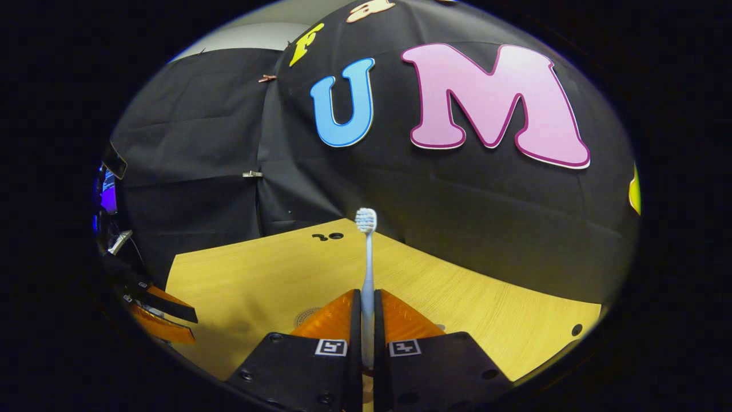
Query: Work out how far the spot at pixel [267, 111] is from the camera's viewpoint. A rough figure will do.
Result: 79 cm.
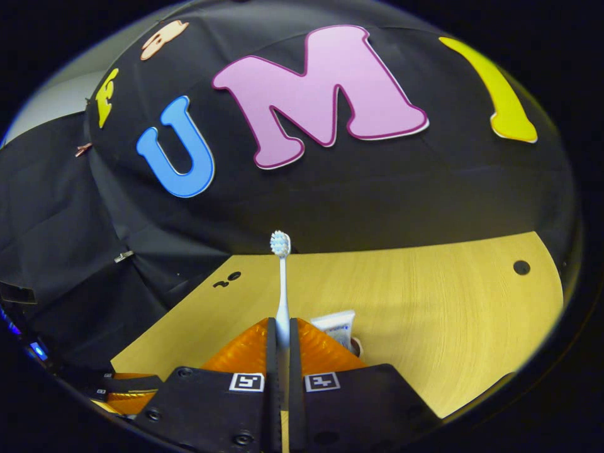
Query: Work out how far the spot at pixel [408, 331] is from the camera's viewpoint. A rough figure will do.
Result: 26 cm.
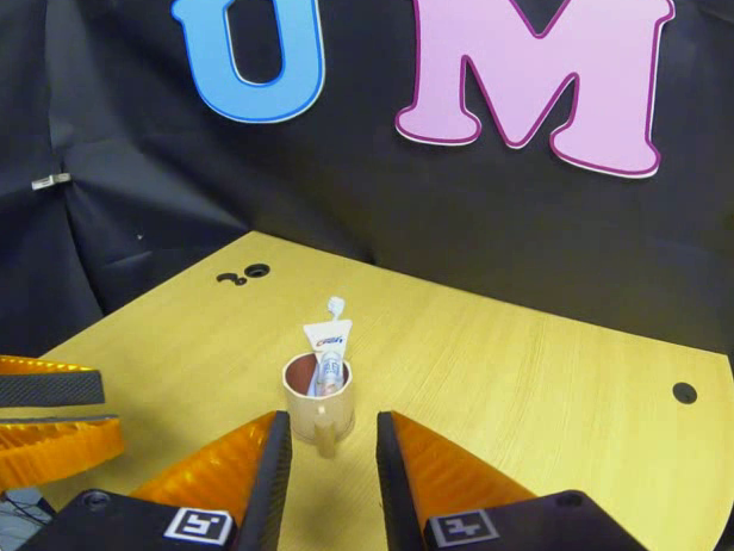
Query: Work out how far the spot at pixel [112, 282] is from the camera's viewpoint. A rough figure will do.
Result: 95 cm.
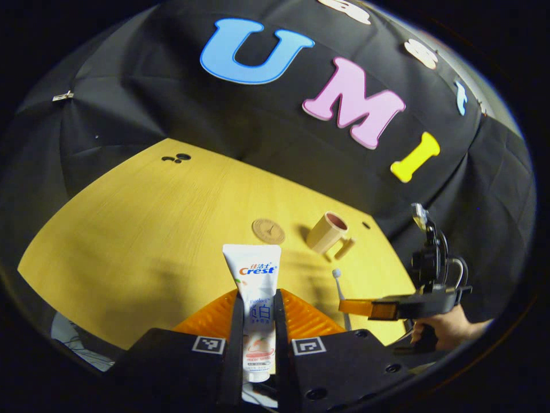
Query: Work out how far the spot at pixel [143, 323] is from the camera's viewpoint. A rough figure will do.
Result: 16 cm.
